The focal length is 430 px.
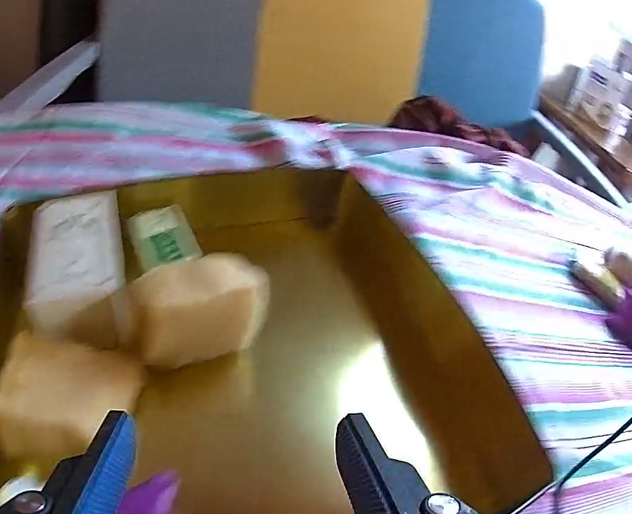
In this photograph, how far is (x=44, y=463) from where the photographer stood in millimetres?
163

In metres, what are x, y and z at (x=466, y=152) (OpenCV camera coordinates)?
(0.217, -0.150, 0.570)

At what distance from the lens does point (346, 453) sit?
0.103 metres

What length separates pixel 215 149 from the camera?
1.437 ft

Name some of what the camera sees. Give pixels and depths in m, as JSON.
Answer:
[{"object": "green box", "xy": [165, 236], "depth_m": 0.273}, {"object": "gold tray", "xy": [445, 299], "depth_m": 0.262}, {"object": "white box", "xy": [78, 254], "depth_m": 0.217}]

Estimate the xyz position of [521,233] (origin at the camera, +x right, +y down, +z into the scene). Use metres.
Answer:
(0.245, -0.033, 0.463)

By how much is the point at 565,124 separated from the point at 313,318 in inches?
48.59

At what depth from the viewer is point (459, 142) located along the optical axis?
0.589 m

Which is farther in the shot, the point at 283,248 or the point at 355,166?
the point at 355,166

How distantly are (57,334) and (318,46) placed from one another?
0.880 metres

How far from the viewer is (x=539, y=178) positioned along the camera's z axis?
566mm

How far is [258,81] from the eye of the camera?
91.8cm

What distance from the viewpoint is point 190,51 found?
0.862m

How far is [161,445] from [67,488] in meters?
0.140

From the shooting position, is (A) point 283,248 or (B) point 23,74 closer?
(A) point 283,248

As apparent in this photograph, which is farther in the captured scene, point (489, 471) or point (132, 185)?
point (132, 185)

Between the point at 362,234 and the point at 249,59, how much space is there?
716mm

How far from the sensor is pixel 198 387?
0.227m
